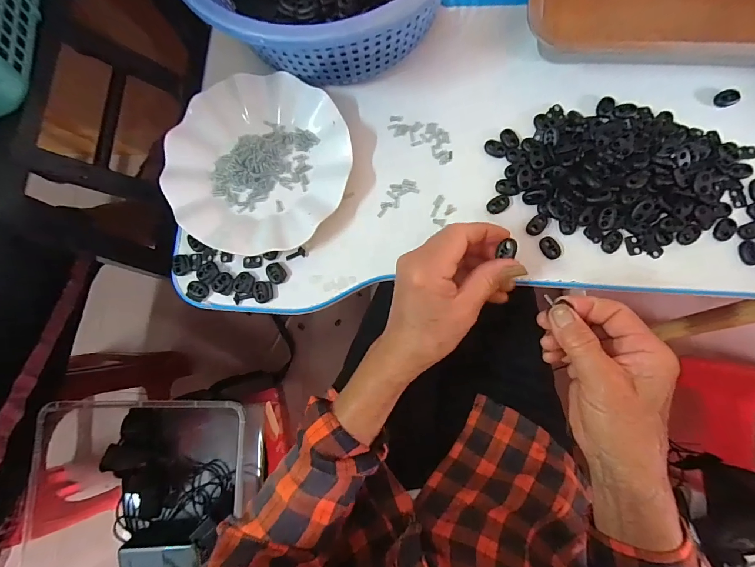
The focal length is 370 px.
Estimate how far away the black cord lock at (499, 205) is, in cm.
35.1
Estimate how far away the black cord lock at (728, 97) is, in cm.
35.0
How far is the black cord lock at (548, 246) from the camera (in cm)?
34.1
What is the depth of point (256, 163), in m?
0.357
